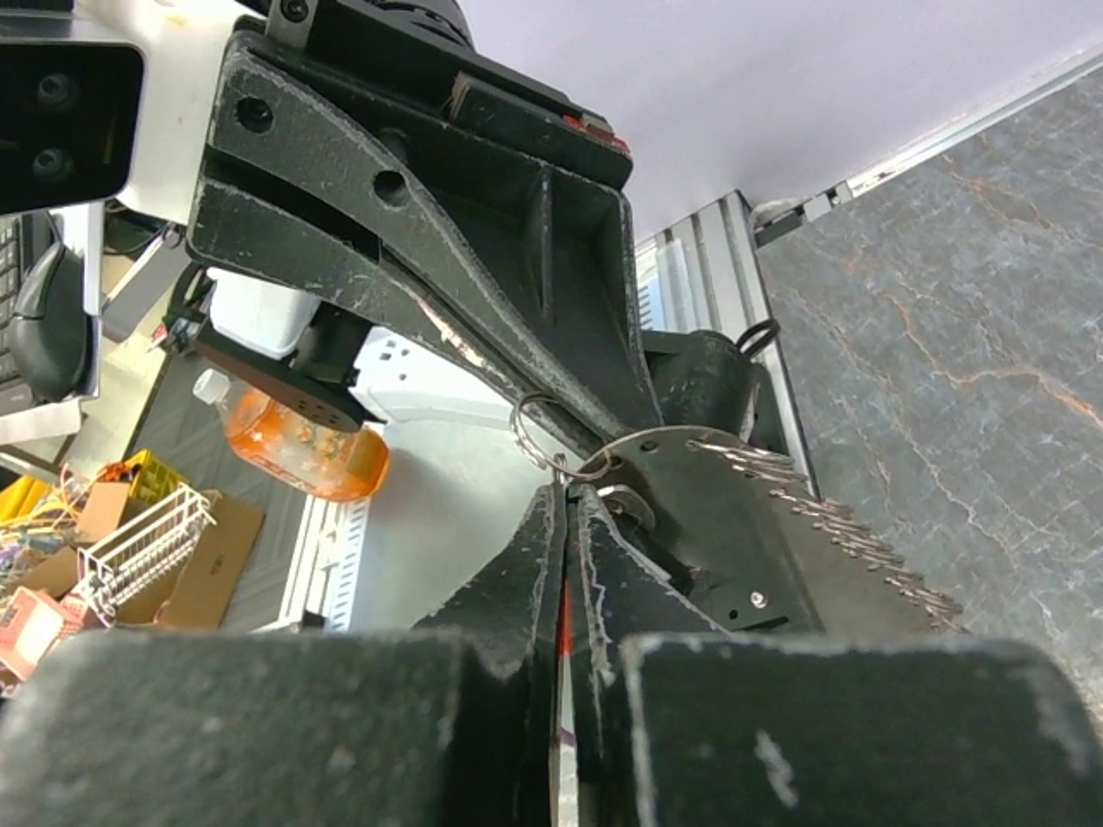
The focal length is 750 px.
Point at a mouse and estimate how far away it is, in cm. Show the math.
Pixel: (49, 331)
Edges: (49, 248), (49, 400)
Apparent size = 400 − 248 = 152 px
Physical size ≈ 9.7 cm
Depth = focal length × physical size ÷ apparent size = 750 × 9.7 ÷ 152 = 47.9 cm
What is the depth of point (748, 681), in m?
0.032
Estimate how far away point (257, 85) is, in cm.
15.5
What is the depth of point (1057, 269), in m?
0.462
